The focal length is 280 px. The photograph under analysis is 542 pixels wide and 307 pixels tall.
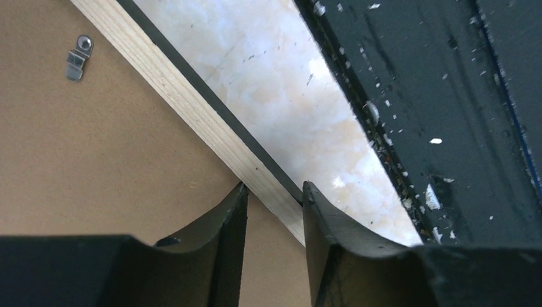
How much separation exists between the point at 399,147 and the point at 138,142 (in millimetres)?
146

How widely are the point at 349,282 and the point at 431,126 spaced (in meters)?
0.119

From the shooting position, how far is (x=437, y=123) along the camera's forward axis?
148mm

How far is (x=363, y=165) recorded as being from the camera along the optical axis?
159mm

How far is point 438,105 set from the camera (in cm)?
14.4

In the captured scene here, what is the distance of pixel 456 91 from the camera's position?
0.463ft

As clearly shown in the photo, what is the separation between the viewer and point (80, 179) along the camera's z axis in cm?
16.1

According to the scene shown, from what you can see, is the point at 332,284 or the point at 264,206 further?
the point at 264,206

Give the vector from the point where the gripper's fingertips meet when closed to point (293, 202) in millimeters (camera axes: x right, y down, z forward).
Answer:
(10, 9, 10)

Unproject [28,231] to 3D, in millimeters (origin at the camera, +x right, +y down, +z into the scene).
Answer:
(-157, 50, 173)

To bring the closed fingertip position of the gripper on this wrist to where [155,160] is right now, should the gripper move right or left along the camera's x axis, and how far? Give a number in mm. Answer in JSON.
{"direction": "left", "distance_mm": 68}

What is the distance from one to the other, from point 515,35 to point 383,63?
0.060 m

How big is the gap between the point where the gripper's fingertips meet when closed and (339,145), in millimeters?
43

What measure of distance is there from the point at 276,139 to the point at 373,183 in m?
0.063

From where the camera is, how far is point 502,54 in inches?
5.15

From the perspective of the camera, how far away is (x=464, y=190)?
0.527 ft

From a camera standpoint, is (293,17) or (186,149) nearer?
(293,17)

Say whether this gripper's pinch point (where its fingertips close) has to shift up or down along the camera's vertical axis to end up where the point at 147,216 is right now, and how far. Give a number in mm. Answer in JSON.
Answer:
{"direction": "down", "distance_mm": 19}

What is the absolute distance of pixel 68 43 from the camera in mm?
136

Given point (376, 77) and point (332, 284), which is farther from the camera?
point (376, 77)

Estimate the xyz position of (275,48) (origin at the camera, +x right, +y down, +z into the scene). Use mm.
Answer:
(0, -53, 139)

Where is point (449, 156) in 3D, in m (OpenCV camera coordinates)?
(0.098, 0.002, 0.154)

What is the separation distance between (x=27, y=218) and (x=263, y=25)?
0.602 ft

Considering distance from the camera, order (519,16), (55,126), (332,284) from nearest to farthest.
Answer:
1. (332,284)
2. (519,16)
3. (55,126)

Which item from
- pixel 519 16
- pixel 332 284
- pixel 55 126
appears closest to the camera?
pixel 332 284

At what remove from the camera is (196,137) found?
0.152 m

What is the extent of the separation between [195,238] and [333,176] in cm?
10.4
